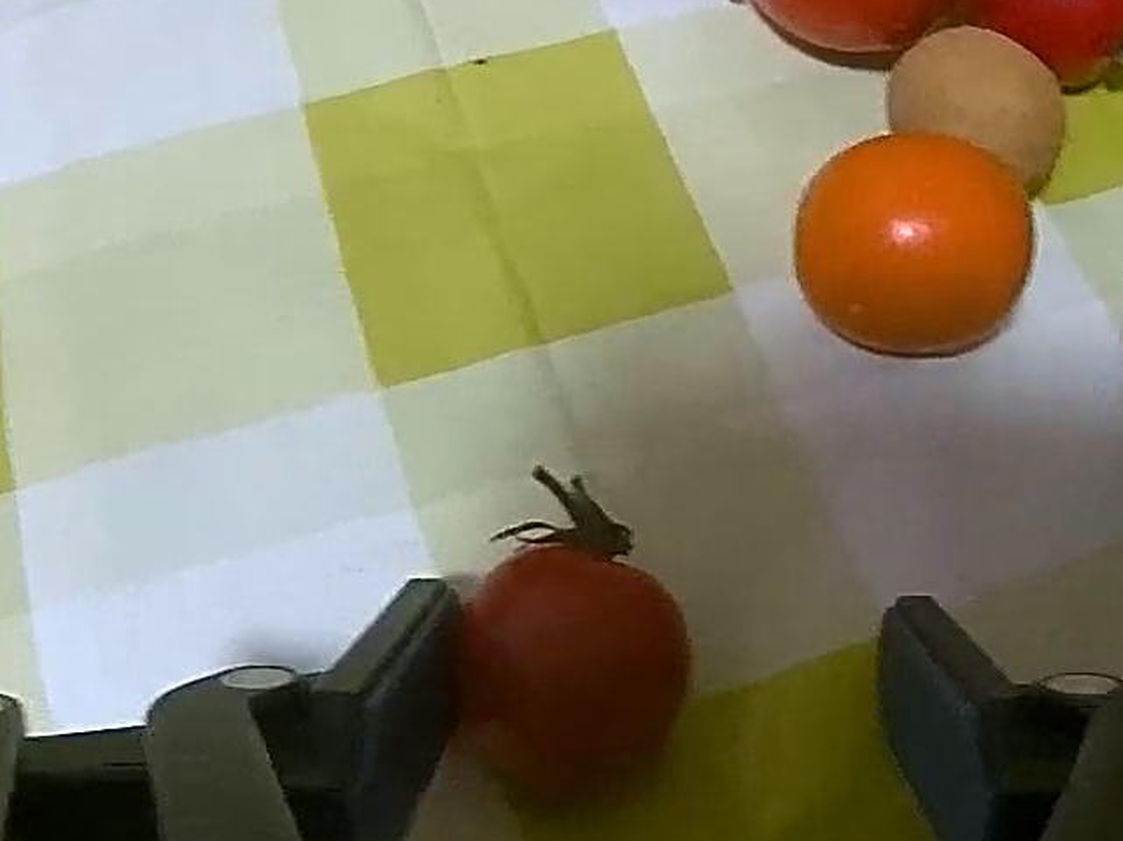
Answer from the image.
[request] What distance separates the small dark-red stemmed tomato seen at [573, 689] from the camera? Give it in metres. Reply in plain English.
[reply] The distance between the lens and the small dark-red stemmed tomato seen at [573, 689] is 0.144 m.
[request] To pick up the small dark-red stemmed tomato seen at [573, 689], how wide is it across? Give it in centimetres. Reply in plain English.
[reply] The width across the small dark-red stemmed tomato seen at [573, 689] works out to 2.8 cm.
